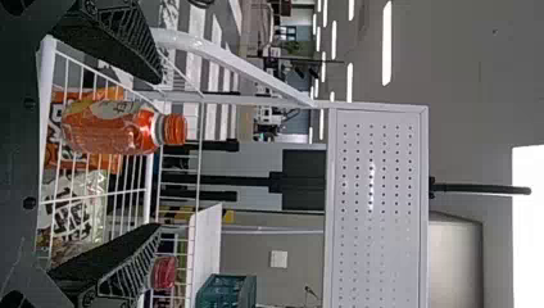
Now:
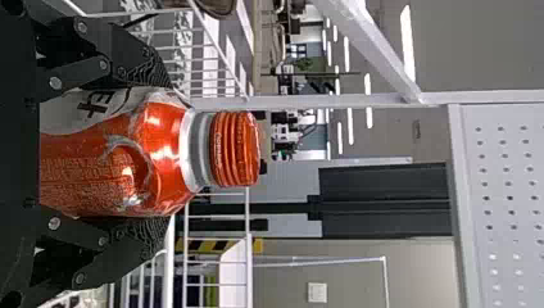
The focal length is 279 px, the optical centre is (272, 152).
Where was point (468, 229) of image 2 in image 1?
[331, 185]
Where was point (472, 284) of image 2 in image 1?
[329, 217]
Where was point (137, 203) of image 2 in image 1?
[134, 147]
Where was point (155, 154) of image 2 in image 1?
[141, 128]
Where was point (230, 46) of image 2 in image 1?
[216, 27]
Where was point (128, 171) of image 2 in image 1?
[131, 133]
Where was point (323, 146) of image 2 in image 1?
[306, 131]
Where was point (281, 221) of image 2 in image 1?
[251, 195]
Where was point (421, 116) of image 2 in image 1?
hidden
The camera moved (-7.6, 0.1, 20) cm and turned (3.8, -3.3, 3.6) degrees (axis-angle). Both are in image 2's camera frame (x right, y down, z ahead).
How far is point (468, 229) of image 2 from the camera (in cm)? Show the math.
In image 1: (331, 185)
Lens distortion: small
Without the rotation = (331, 185) rotated by (-3.8, 3.3, -3.6) degrees = (351, 200)
Parallax in x = 351 - 468 = -117 px
Pixels from centre = 351 - 272 = 79 px
Depth = (focal length * move right - pixels from centre * move ahead) / parallax = (279 * (-7.6) - 79 * 20) / (-117) = (-2120.4 - 1580) / (-117) = -3700.4 / (-117) = 31.6 cm
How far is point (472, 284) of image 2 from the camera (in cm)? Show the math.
In image 1: (329, 217)
Lens distortion: small
Without the rotation = (329, 217) rotated by (-3.8, 3.3, -3.6) degrees = (352, 234)
Parallax in x = 352 - 472 = -120 px
Pixels from centre = 352 - 272 = 80 px
Depth = (focal length * move right - pixels from centre * move ahead) / parallax = (279 * (-7.6) - 80 * 20) / (-120) = (-2120.4 - 1600) / (-120) = -3720.4 / (-120) = 31.0 cm
